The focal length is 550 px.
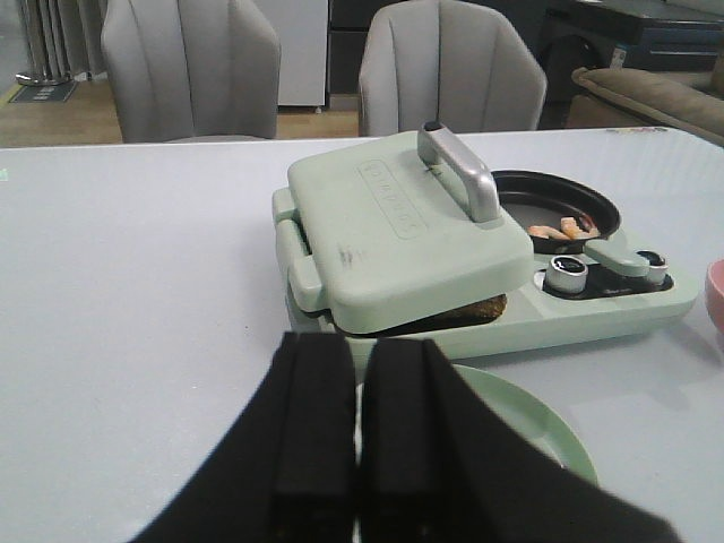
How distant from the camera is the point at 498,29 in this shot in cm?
138.9

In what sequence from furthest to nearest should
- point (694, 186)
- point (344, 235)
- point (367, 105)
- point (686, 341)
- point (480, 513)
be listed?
1. point (367, 105)
2. point (694, 186)
3. point (686, 341)
4. point (344, 235)
5. point (480, 513)

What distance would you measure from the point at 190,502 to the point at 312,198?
460 mm

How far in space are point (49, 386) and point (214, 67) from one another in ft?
4.501

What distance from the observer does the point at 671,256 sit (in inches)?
26.55

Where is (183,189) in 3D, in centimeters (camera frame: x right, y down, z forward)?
(-24.0, -7.6, 74.6)

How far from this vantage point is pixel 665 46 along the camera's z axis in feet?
6.511

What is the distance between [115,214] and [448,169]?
410mm

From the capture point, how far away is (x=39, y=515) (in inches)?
13.61

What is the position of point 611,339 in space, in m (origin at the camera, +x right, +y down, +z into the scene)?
(0.234, 0.088, 0.528)

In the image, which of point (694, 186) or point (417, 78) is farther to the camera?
point (417, 78)

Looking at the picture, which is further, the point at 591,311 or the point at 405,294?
the point at 591,311

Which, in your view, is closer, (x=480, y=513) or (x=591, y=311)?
(x=480, y=513)

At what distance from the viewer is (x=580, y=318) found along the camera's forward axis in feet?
1.522

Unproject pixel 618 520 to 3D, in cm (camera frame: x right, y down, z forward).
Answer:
(2.8, 3.0, 6.2)

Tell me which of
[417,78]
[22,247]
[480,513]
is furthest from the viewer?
[417,78]

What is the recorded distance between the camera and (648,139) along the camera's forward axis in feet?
3.441

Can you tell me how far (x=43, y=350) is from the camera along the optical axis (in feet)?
1.546

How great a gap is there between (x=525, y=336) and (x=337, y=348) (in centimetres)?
38.2

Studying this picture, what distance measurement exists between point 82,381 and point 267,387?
415 millimetres

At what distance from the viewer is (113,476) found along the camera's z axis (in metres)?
0.373

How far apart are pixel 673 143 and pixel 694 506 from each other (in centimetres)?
83.2

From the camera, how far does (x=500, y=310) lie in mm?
447
